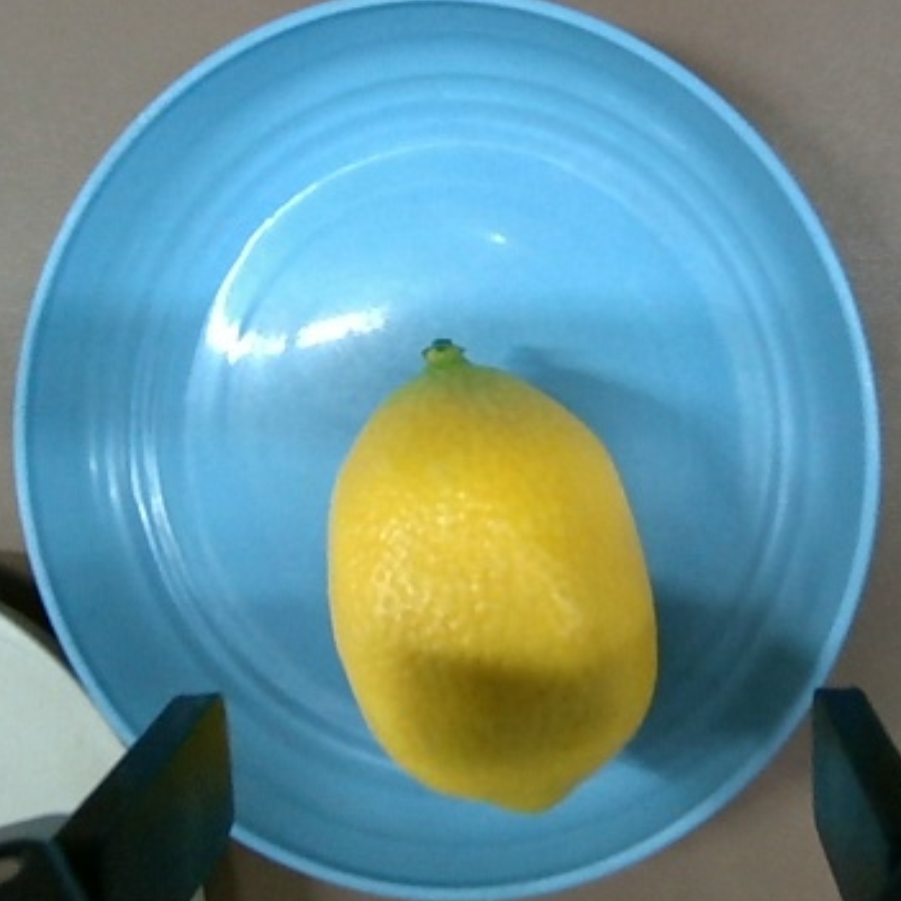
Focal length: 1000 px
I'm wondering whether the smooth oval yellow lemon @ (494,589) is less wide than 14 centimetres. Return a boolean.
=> true
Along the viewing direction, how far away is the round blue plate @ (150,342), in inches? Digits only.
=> 9.5
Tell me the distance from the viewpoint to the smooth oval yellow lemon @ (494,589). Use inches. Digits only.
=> 6.7
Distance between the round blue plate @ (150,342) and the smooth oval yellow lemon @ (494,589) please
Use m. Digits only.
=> 0.123
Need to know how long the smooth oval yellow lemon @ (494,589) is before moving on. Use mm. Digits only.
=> 92
